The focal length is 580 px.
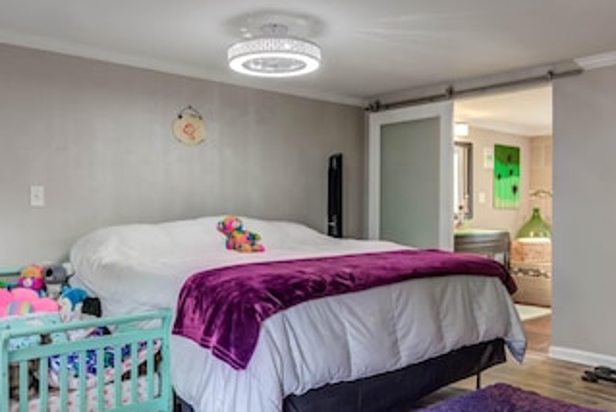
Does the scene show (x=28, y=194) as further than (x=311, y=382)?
Yes

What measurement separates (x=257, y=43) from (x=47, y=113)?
157cm

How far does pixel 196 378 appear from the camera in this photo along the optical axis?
2.50 meters

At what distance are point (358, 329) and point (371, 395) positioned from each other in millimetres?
364

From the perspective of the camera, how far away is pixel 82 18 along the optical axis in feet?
10.8

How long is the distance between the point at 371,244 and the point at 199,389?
186 cm

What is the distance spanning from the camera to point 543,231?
24.1 feet

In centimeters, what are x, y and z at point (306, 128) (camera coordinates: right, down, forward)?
(-3, -69, 526)

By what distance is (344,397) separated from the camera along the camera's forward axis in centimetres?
265

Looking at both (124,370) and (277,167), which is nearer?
(124,370)

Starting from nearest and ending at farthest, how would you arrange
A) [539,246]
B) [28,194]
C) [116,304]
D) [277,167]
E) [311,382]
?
[311,382] < [116,304] < [28,194] < [277,167] < [539,246]

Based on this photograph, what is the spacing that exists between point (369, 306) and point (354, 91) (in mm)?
3110

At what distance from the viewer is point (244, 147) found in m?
4.82

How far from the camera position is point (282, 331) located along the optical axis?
238 cm

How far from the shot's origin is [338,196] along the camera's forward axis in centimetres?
543

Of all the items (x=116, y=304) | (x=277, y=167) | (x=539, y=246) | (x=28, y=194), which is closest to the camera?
(x=116, y=304)

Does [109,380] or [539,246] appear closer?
[109,380]

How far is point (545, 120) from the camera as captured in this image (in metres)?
7.04

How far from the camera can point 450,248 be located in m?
5.13

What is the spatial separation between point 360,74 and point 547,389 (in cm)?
267

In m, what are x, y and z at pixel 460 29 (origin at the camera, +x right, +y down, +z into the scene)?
(0.91, -1.05, 3.57)

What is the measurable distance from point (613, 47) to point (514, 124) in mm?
3398

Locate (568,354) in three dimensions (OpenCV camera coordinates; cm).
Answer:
(189, 109, 430)
